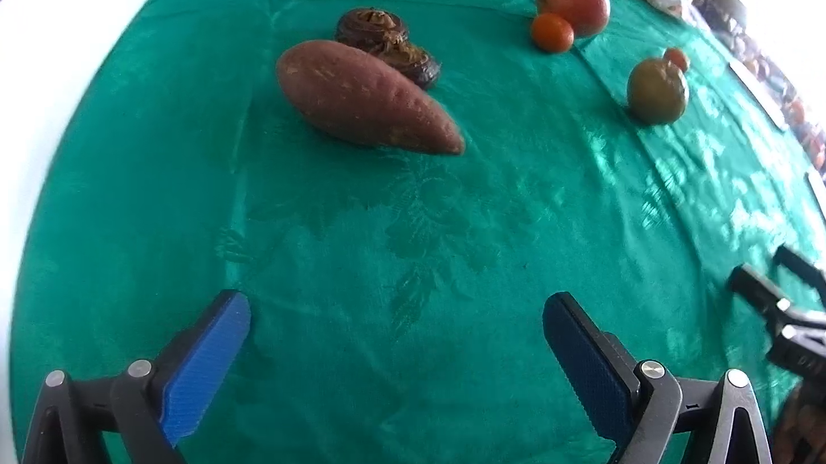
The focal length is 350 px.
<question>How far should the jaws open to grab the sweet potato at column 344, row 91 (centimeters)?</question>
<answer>Approximately 3.6 centimeters</answer>
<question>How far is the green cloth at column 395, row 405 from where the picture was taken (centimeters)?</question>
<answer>Approximately 10.1 centimeters</answer>
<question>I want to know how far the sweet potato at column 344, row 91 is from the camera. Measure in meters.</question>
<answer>Approximately 0.135 meters</answer>
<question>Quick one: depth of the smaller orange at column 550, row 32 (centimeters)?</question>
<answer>Approximately 22.4 centimeters</answer>
